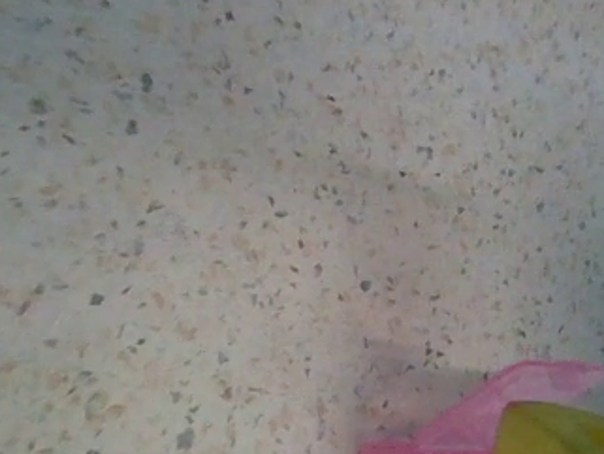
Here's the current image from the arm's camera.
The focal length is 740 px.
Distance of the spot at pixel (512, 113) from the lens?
23.7 cm

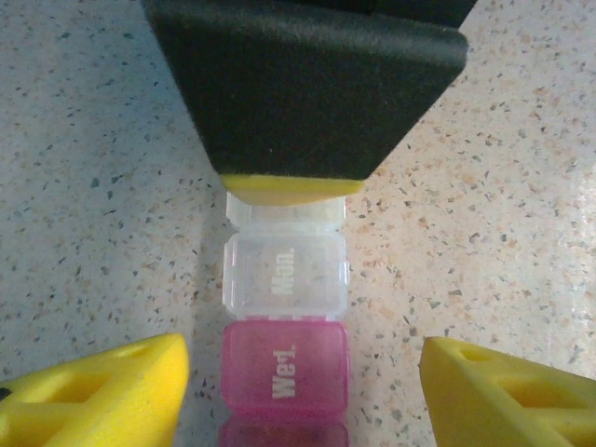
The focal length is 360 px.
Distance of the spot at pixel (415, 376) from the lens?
12.8 cm

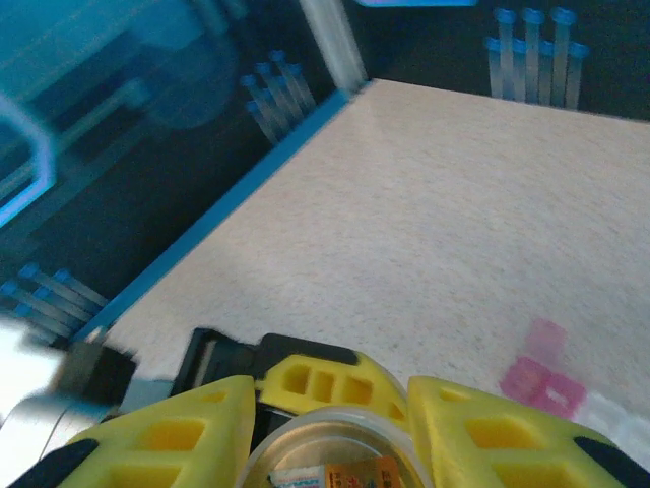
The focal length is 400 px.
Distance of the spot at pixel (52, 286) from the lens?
62.2 cm

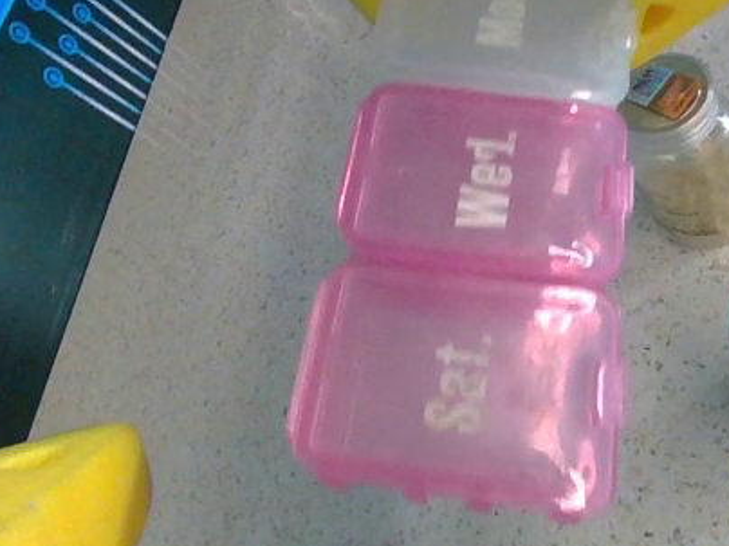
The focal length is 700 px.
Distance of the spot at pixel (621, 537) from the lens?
29.6 cm

